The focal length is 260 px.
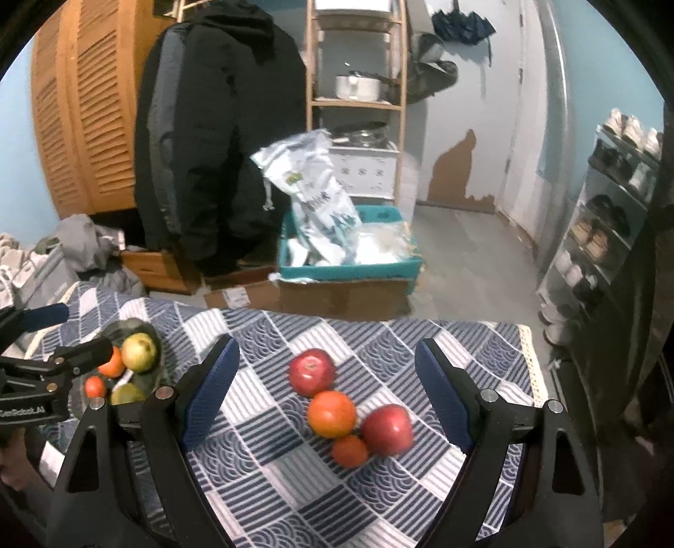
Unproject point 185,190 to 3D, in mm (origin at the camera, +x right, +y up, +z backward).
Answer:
(-350, 205, -559)

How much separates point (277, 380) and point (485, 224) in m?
1.68

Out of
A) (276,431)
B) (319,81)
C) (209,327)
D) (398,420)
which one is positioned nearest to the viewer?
(398,420)

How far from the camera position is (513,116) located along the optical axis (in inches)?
44.98

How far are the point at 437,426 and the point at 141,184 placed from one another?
908 millimetres

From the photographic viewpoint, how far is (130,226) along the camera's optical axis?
0.91 m

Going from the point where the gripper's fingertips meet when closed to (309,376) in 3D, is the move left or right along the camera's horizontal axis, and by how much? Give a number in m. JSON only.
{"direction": "left", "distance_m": 0.023}

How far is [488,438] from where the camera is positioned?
0.167 ft

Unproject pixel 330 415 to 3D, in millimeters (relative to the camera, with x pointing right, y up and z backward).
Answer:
(5, -176, -287)

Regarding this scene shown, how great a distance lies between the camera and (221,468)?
250 millimetres

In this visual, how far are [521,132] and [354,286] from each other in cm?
164.0

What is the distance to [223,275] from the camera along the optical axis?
0.92 metres

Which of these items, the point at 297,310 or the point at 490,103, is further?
the point at 490,103

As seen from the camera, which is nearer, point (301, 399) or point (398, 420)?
point (398, 420)

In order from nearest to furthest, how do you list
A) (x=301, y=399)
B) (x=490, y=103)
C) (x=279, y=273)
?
(x=301, y=399), (x=279, y=273), (x=490, y=103)

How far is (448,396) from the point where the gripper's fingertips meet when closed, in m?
0.07

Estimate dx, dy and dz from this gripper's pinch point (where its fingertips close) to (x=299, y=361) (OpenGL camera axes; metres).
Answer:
(-0.037, -0.084, -0.211)

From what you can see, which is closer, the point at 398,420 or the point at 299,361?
the point at 398,420

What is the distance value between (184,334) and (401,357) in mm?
379

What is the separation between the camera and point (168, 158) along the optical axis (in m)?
0.54

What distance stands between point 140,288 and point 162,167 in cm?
62.6

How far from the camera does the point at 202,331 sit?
16.31 inches

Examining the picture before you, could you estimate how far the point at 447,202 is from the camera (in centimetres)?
164.2

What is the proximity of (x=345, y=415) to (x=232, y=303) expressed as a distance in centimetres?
63.7

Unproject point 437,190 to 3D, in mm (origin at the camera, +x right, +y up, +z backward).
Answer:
(757, 558, -1600)

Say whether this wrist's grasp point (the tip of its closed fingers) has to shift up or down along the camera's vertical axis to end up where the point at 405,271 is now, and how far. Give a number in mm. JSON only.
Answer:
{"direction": "up", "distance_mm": 39}

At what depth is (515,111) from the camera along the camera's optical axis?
111.7 cm
